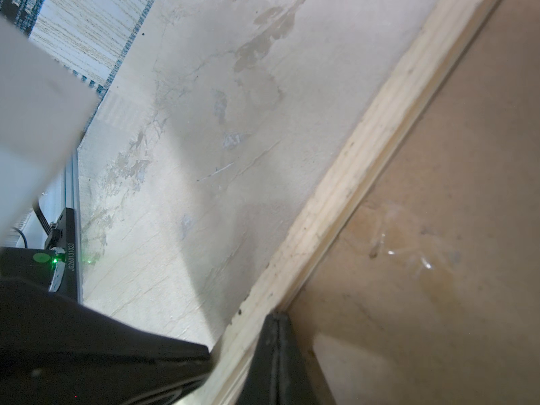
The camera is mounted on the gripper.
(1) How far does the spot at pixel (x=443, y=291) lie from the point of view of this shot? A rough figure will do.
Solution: 7 cm.
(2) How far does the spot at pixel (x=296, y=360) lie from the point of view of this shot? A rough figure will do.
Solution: 7 cm.
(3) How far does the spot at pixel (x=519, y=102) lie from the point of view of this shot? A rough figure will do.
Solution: 7 cm.
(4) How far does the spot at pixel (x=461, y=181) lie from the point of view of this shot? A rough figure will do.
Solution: 8 cm.
